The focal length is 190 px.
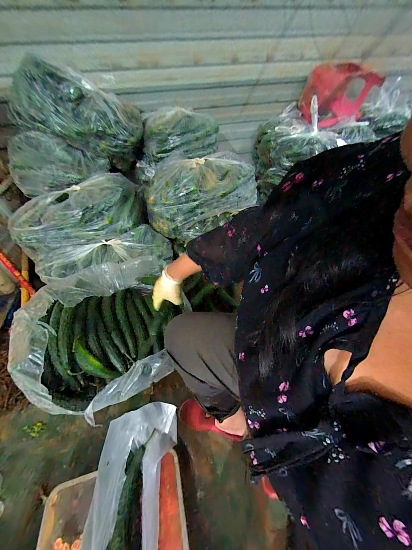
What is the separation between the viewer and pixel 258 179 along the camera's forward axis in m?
1.130

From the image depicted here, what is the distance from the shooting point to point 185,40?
1.021 m

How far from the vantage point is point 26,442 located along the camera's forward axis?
25.32 inches

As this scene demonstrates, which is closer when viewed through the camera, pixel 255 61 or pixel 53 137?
pixel 53 137

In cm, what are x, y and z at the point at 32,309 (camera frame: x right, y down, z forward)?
(-49.4, 10.0, 55.5)

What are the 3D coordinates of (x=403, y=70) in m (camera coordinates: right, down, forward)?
(1.358, -1.410, 1.341)

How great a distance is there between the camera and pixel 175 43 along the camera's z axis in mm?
996

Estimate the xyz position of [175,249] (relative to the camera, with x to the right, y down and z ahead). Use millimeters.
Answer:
(-153, -128, 971)

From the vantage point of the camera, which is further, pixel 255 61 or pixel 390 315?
pixel 255 61

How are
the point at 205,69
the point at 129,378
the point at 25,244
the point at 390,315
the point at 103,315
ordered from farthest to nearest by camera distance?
the point at 205,69
the point at 25,244
the point at 103,315
the point at 129,378
the point at 390,315

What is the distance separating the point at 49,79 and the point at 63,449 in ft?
4.146

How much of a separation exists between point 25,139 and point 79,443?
1123 millimetres

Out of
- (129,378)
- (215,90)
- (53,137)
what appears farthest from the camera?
(215,90)

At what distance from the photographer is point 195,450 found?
0.620 metres

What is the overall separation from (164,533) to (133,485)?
0.401 ft

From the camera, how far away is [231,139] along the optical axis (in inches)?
61.12

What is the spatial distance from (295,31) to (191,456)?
244.9cm

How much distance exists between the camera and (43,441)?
65.0cm

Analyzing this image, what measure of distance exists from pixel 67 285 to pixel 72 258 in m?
0.216

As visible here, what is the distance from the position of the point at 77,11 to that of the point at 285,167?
3.776 feet

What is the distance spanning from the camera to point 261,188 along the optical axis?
1.151m

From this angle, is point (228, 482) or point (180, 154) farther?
point (180, 154)

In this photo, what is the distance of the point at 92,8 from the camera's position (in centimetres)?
77.7
